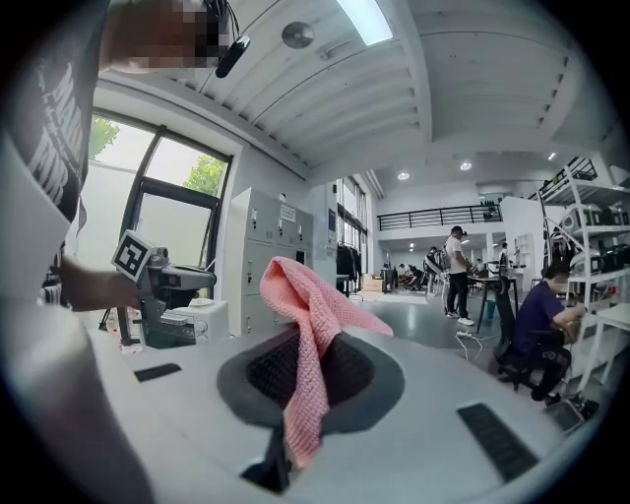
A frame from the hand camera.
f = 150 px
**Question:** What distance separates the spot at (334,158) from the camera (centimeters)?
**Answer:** 210.7

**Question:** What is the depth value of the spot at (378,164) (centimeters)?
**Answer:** 180.7

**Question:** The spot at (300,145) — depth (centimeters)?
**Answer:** 184.6

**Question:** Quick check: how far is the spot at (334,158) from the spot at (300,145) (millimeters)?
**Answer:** 571

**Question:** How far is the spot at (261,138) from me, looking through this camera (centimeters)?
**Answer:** 154.8

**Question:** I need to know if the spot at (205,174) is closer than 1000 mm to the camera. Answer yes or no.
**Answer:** no

